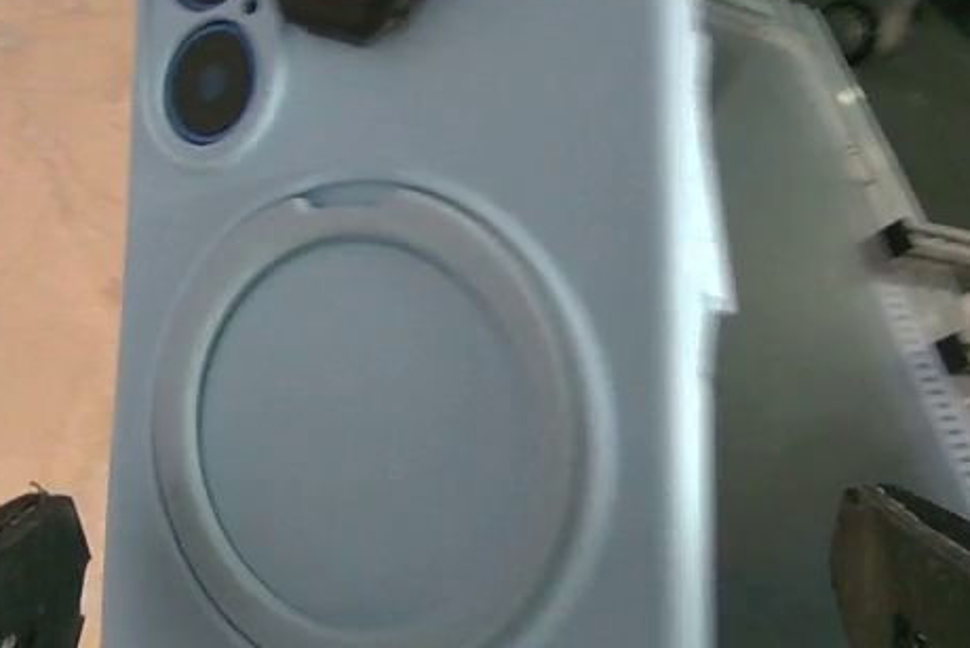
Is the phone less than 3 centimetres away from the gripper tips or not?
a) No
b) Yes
b)
